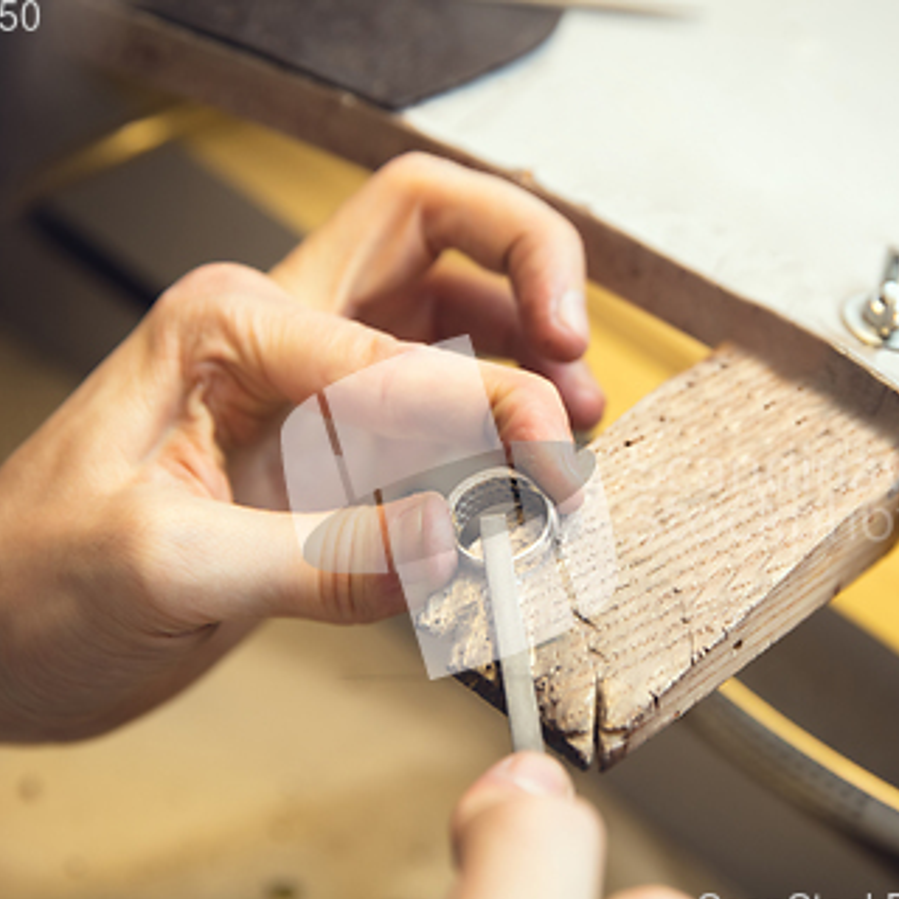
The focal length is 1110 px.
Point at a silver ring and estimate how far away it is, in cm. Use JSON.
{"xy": [501, 501], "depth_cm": 20.7}
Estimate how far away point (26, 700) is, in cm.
27.3
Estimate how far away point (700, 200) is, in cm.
27.5
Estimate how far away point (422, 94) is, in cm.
30.2
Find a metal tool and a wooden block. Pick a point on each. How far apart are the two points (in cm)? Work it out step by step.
Metal tool: pixel (509, 633), depth ≈ 18.7 cm
Wooden block: pixel (706, 546), depth ≈ 20.4 cm
Gap in the image plane ≈ 3.8 cm
Depth gap = 20.4 - 18.7 = 1.7 cm
Total distance = sqrt(gap in the image plane^2 + depth gap^2) = sqrt(3.8^2 + 1.7^2) = 4.2 cm
